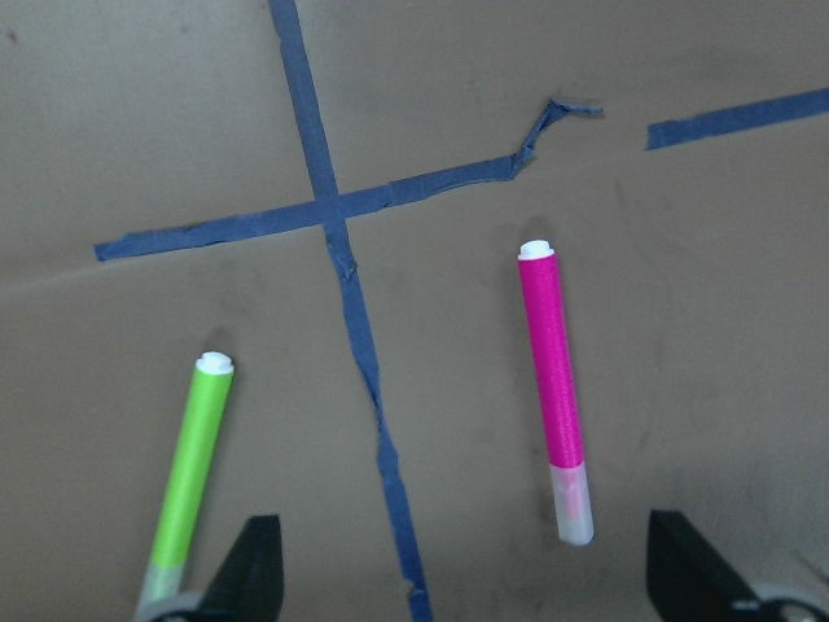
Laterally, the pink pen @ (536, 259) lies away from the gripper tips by 36 millimeters to the right.
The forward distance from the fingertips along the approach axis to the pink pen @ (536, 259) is 90 millimeters.
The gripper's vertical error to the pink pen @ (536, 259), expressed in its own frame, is 71 millimeters up.
